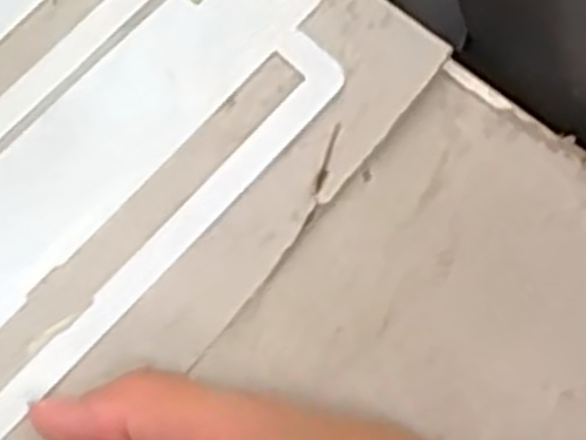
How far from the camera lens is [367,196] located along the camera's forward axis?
26.9 cm

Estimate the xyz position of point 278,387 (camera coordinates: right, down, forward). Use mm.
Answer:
(-4, 42, 260)

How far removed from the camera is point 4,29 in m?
0.268

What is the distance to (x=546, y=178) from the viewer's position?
27.1cm

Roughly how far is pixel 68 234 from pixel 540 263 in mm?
122

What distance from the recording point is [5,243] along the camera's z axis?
0.259 metres

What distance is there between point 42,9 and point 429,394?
144 mm

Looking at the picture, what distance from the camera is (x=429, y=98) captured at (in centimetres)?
27.2

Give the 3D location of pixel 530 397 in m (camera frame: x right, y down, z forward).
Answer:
(0.059, 0.044, 0.263)

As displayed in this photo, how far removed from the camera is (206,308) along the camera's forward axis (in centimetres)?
26.1

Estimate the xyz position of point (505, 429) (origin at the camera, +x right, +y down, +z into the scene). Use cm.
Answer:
(5.2, 5.2, 26.2)

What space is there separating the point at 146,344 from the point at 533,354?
0.322 ft

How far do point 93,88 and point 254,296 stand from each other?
0.229 ft

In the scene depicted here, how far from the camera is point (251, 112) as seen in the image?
0.881 ft

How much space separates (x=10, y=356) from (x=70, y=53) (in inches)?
3.19

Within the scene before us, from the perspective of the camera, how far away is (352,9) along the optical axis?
271 millimetres

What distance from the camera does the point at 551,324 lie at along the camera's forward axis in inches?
10.51

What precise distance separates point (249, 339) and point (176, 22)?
87 mm
